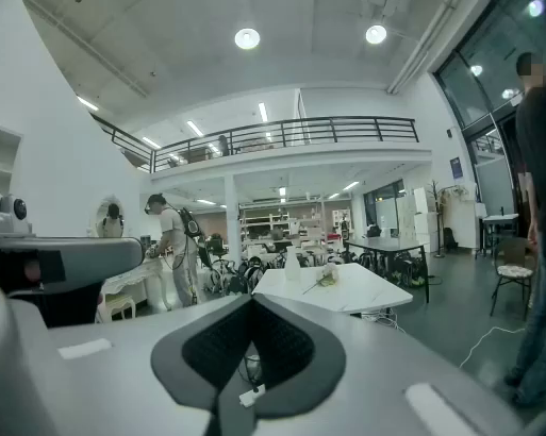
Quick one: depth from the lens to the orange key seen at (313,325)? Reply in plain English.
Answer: There isn't an orange key in this view.
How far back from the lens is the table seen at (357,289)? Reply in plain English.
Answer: Close to 0.70 meters.
